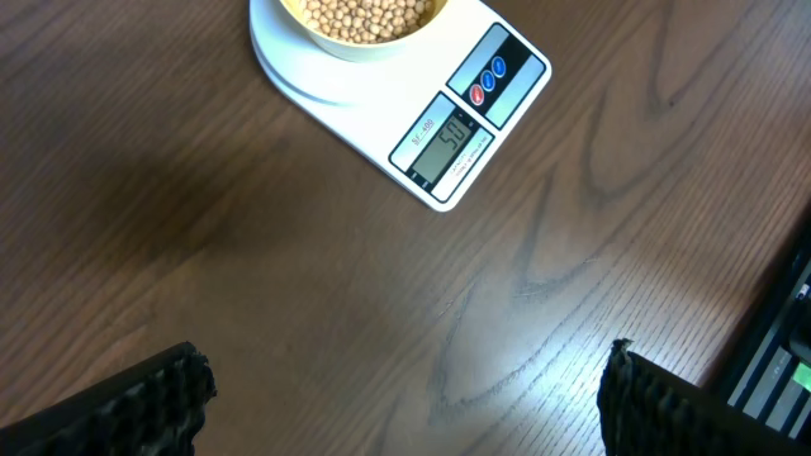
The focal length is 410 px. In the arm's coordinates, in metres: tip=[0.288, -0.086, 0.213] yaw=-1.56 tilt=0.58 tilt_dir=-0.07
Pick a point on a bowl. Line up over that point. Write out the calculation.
Bowl: pixel (350, 51)
Spot straight below the gripper: (391, 308)
Error right in the image ≈ -0.030 m
Error up in the image ≈ 0.165 m
Image right, in the arm's axes = (cos(yaw), sin(yaw)) = (cos(-1.56), sin(-1.56)) = (0.011, -1.000)
Image up, in the arm's axes = (-sin(yaw), cos(yaw)) = (1.000, 0.011)
Move = error right × image right + error up × image up = -0.030 × (0.011, -1.000) + 0.165 × (1.000, 0.011) = (0.165, 0.032) m
New position = tip + move = (0.288, -0.086) + (0.165, 0.032) = (0.453, -0.054) m
Length of the move = √(0.165² + 0.032²) = 0.168 m
Lined up before moving (within 0.02 m)? 0.168 ≥ 0.02, so no
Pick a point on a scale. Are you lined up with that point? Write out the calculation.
Scale: pixel (426, 107)
Spot straight below the gripper: (391, 308)
Error right in the image ≈ 0.023 m
Error up in the image ≈ 0.150 m
Image right, in the arm's axes = (cos(yaw), sin(yaw)) = (cos(-1.56), sin(-1.56)) = (0.011, -1.000)
Image up, in the arm's axes = (-sin(yaw), cos(yaw)) = (1.000, 0.011)
Move = error right × image right + error up × image up = 0.023 × (0.011, -1.000) + 0.150 × (1.000, 0.011) = (0.150, -0.021) m
New position = tip + move = (0.288, -0.086) + (0.150, -0.021) = (0.438, -0.107) m
Length of the move = √(0.150² + (-0.021)²) = 0.151 m
Lined up (within 0.02 m)? 0.151 ≥ 0.02, so no
